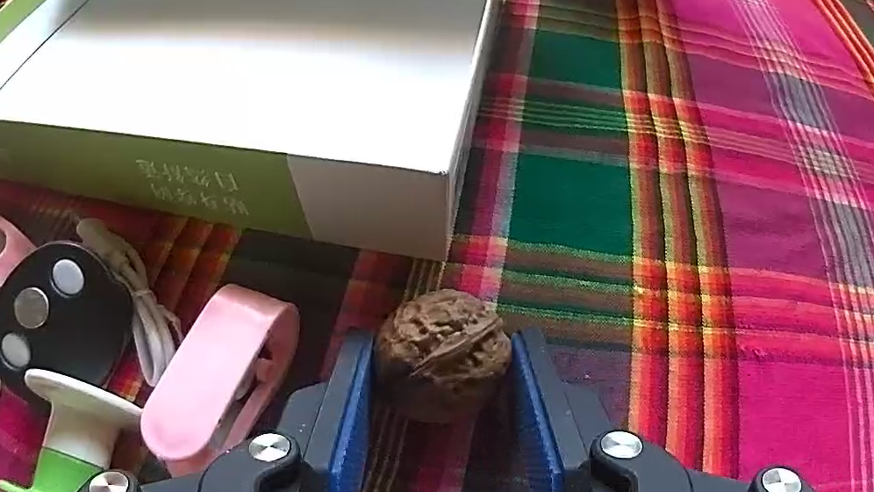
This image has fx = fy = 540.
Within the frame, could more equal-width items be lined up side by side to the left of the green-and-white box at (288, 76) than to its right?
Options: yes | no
no
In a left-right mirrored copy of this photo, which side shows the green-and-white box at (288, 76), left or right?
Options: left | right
right
